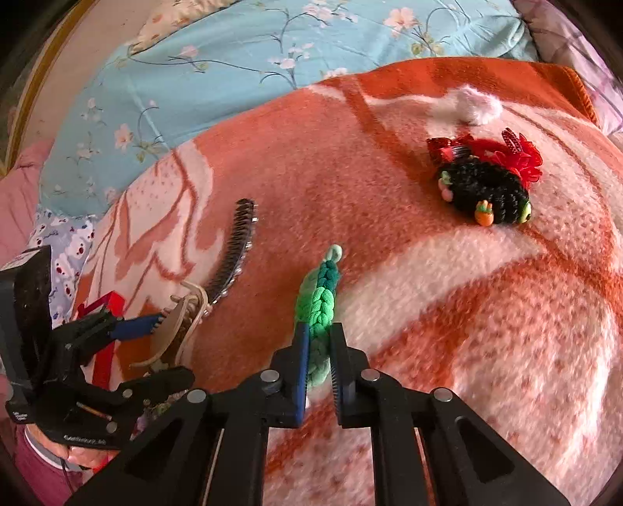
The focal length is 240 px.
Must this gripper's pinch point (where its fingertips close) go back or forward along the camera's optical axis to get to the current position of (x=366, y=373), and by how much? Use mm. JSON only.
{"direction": "back", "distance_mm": 49}

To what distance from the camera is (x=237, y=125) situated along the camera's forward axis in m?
0.315

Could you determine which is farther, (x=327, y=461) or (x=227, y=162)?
(x=227, y=162)

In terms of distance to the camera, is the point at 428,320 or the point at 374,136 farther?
the point at 374,136

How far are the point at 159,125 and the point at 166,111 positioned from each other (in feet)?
0.113

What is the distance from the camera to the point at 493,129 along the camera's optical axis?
0.162 m

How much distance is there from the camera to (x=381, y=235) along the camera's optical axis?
0.156m

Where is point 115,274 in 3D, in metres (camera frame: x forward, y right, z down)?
(0.344, -0.383, 0.013)

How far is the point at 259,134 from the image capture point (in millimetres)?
315

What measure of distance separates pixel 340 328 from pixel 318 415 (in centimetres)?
5.2

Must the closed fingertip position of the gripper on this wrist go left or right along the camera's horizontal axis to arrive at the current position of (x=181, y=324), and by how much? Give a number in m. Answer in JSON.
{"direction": "left", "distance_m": 0.083}

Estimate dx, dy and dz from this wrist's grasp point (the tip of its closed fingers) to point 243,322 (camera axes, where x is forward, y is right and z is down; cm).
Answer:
(4.9, -5.7, 0.6)

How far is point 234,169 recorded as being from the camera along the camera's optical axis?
317 mm

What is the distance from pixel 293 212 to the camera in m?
0.215

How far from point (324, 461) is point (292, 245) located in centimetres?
15.7

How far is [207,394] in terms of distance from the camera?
6.8 centimetres

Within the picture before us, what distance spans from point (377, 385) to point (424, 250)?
0.093m

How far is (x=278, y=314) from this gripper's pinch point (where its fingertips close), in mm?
46

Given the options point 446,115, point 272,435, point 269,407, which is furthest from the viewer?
point 446,115

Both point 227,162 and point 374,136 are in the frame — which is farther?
point 227,162

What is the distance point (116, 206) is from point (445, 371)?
66.3cm

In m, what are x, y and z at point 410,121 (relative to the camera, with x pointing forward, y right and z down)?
(0.208, 0.101, -0.156)

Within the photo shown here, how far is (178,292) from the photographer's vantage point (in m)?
0.267

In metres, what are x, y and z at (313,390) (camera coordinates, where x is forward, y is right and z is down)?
(0.124, -0.001, 0.069)

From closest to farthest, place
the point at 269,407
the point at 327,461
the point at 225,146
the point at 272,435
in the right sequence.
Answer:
the point at 269,407, the point at 327,461, the point at 272,435, the point at 225,146

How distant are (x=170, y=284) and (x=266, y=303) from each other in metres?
0.187

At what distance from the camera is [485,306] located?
105 millimetres
